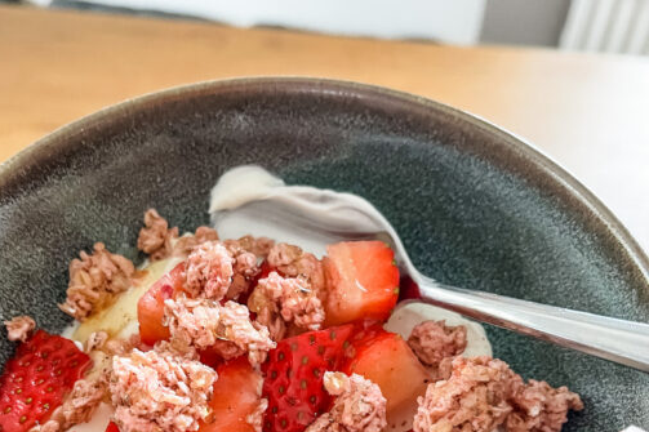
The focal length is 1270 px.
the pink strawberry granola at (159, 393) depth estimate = 0.267 m
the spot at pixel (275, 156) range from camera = 0.309 m
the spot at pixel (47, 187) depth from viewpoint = 0.295 m
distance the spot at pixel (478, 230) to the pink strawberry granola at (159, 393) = 0.091 m
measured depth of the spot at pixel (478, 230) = 0.304 m
